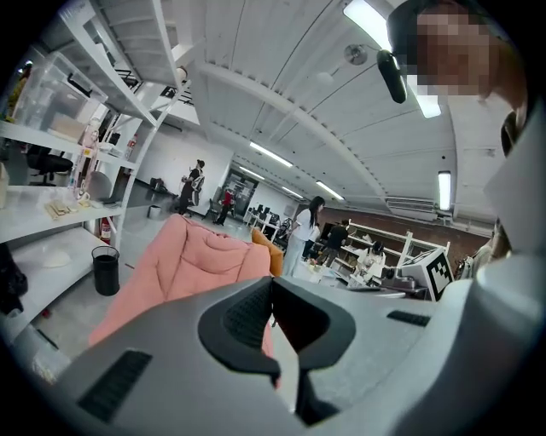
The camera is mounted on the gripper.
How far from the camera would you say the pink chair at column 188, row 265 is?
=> 0.61 m.
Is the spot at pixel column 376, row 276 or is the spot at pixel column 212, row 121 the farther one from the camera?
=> The spot at pixel column 212, row 121.
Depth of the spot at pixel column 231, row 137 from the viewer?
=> 3.37 m.
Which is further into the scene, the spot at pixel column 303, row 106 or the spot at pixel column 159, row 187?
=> The spot at pixel column 159, row 187.
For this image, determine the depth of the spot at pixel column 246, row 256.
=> 0.76 m.
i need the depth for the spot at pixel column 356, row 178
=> 3.03 m.
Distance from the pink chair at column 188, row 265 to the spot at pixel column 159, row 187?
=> 4.53 m.
